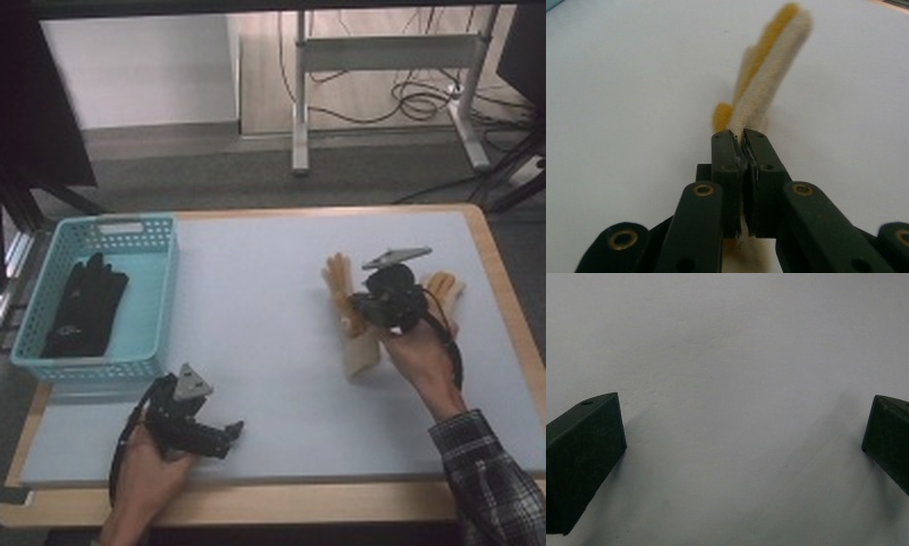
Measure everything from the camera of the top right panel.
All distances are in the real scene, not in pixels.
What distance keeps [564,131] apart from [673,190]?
111 millimetres

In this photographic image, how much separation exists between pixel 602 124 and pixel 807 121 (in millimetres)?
175

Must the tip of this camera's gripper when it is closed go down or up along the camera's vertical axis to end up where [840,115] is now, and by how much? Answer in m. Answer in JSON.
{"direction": "up", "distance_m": 0.024}

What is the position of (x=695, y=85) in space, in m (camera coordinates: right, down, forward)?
(-0.030, -0.047, 0.228)

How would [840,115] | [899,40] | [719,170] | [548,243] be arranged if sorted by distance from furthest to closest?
[899,40], [840,115], [548,243], [719,170]

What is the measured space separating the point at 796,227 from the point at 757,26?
0.806 ft

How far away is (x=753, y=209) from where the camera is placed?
0.083 m

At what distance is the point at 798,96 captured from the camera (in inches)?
8.77

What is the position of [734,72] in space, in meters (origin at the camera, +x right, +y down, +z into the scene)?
(0.007, -0.061, 0.235)

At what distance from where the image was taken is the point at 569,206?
6.89 inches

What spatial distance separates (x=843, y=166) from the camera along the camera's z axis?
192 millimetres

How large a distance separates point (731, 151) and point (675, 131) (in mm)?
116

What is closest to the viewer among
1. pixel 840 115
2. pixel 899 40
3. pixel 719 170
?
pixel 719 170

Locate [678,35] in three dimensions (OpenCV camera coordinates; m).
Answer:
(-0.052, -0.107, 0.259)

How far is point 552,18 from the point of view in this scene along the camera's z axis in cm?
26.9

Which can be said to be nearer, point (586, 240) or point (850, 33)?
point (586, 240)

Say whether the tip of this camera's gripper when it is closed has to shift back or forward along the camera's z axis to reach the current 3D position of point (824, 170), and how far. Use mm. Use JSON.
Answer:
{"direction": "forward", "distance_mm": 77}

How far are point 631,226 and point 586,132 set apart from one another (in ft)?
0.570

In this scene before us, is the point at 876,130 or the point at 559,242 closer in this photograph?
the point at 559,242

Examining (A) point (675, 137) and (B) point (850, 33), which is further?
(B) point (850, 33)

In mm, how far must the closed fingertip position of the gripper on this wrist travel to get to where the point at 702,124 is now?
100

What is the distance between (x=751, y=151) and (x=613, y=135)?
0.490 ft

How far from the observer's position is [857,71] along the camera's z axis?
237mm

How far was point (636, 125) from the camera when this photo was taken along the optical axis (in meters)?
0.208

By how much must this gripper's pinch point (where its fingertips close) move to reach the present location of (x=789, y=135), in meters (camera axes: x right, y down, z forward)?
(0.047, -0.007, 0.091)

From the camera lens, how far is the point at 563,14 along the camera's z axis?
27.3cm

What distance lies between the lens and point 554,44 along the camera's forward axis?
0.251 m
